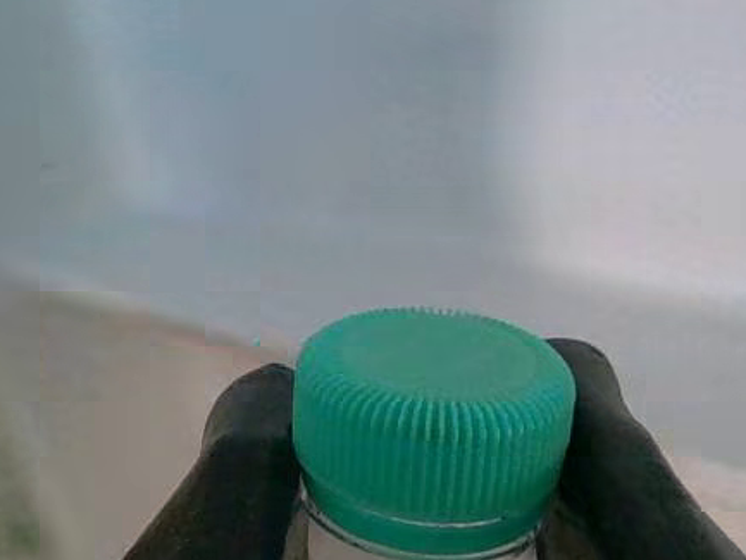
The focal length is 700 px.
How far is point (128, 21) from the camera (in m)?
0.215
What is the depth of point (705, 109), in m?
0.140
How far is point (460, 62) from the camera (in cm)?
16.7
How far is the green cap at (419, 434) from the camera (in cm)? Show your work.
True size: about 2.8 cm
Opposite edges: (292, 423), (565, 447)
Size in the image = sqrt((565 - 292)^2 + (447 - 423)^2) = 274 px
Depth = focal length * true size / size in the image = 700 * 2.8 / 274 = 7.2 cm
